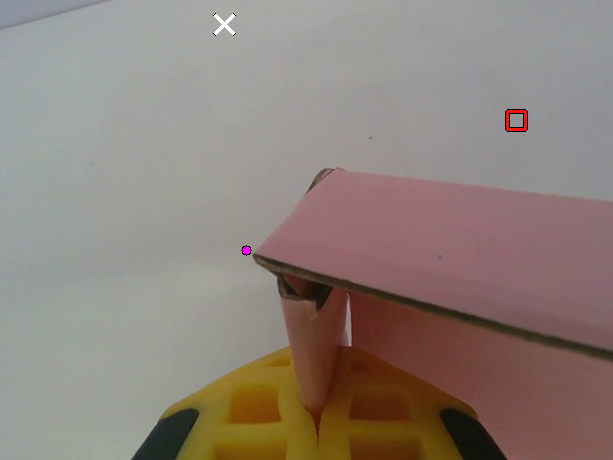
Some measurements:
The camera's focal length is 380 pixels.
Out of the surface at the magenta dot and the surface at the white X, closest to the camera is the surface at the magenta dot.
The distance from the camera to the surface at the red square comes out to 10.8 inches.
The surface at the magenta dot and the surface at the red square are 8.8 inches apart.
